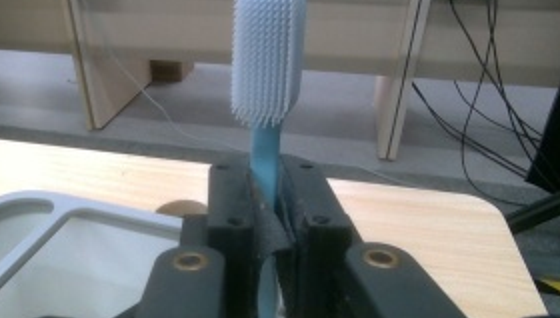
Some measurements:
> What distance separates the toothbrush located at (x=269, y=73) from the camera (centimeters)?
around 8.6 centimetres
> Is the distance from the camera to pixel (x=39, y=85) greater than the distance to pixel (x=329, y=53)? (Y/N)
Y
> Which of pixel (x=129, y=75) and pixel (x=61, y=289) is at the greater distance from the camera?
pixel (x=129, y=75)
